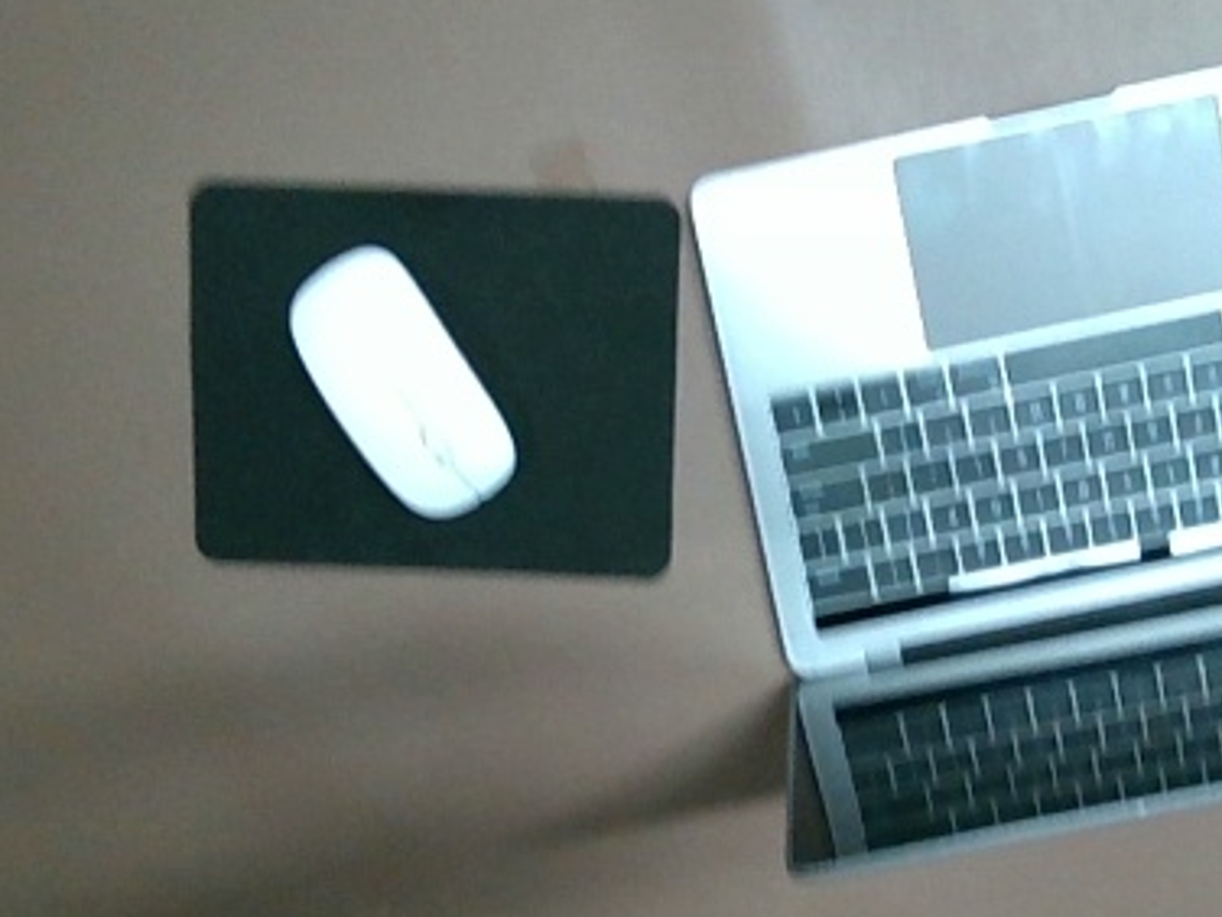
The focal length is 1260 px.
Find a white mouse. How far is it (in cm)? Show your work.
Position in the image: (401, 391)
Opposite edges: (323, 268), (476, 506)
Apparent span = √((476 - 323)² + (506 - 268)²) = 283 px
Actual span ≈ 11.4 cm
Depth = focal length × actual span / apparent span = 1260 × 11.4 / 283 = 50.8 cm
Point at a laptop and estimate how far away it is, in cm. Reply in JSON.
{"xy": [1096, 365], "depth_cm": 52.3}
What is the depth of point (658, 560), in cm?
54.1
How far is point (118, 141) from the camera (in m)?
0.519
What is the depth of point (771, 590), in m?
0.541
